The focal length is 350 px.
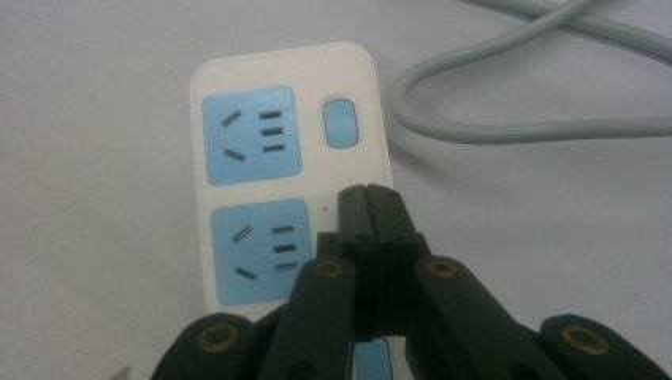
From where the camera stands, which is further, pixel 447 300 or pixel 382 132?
pixel 382 132

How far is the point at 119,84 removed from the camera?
0.159 meters

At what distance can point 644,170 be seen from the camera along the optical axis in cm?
14.9

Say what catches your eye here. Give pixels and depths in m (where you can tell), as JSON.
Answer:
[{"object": "blue rocker switch", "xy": [341, 121], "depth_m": 0.125}, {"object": "grey cord", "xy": [511, 132]}, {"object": "white power strip", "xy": [262, 119], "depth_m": 0.125}, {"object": "small red light", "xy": [325, 209], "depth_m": 0.122}]

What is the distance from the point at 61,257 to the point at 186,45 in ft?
0.362

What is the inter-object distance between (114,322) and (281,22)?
152 millimetres

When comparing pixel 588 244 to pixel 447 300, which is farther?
pixel 588 244

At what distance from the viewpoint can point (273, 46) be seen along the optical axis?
6.30 inches

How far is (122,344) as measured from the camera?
145 millimetres

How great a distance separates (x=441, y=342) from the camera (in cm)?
5.8

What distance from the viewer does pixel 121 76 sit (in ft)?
0.524

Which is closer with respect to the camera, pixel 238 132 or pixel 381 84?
pixel 238 132

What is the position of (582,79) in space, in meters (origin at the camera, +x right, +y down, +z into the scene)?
(0.112, -0.050, 0.155)

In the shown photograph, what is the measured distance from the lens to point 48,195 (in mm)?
153

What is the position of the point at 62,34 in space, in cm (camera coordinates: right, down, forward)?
(-13.0, -7.4, 16.3)

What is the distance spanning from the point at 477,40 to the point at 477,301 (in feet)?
0.451

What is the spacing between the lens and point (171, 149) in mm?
155

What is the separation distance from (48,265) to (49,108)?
2.82 inches
